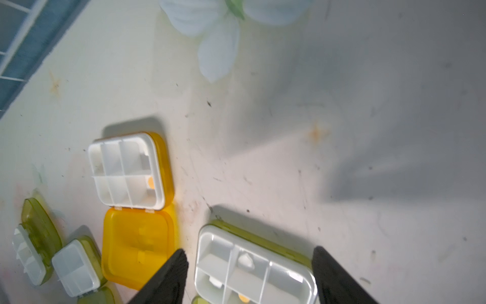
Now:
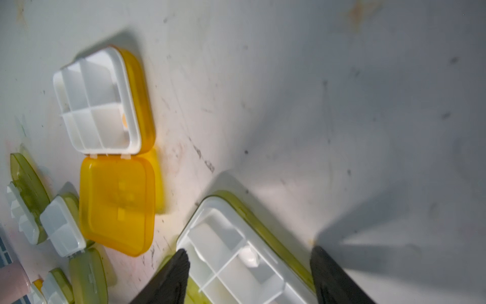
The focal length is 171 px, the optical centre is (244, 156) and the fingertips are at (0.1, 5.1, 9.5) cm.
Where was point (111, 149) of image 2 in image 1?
[138, 205]
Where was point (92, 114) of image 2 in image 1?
[126, 180]
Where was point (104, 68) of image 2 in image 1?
[135, 143]
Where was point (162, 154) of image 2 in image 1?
[179, 208]
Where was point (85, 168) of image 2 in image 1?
[108, 217]
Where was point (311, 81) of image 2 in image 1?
[290, 169]
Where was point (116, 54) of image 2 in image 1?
[148, 139]
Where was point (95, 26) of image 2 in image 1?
[126, 109]
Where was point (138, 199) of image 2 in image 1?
[156, 243]
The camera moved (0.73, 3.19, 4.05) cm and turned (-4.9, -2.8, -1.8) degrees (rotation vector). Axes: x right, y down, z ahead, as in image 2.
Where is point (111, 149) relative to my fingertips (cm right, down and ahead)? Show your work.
Match in image 1: (138, 205)
Lens distortion: small
With the camera's turn undone = (138, 205) rotated by (4.9, 2.8, 1.8) degrees = (150, 185)
Shift in x = 150 - 111 = 39 px
Pixels from centre = 150 - 244 = -94 px
Depth = (focal length * move right - pixels from centre * move ahead) / shift = (171 * 0.73 - (-94) * 4.05) / 39 = (124.83 - (-380.7)) / 39 = 505.53 / 39 = 13.0 cm
Right of the camera = (x - centre x) * depth / focal length = (111 - 244) * 13.0 / 171 = -10.1 cm
Down from the camera = (y - centre y) * depth / focal length = (149 - 156) * 13.0 / 171 = -0.5 cm
From the fingertips = (right, down, depth) - fingertips = (-10.1, -0.5, 13.0) - (0.1, 5.1, 9.5) = (-10.2, -5.6, 3.5) cm
Between the fingers? no
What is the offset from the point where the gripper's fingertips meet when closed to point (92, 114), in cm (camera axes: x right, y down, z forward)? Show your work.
Match in image 1: (126, 180)
Lens distortion: small, but non-square pixels can throw off triangulation
Depth ~ 12.5 cm
Right of the camera ~ -11.2 cm
Down from the camera ~ -2.9 cm
From the fingertips = (right, down, depth) - fingertips = (-11.2, -2.9, 12.5) - (0.1, 5.1, 9.5) = (-11.3, -8.0, 3.0) cm
Between the fingers? no
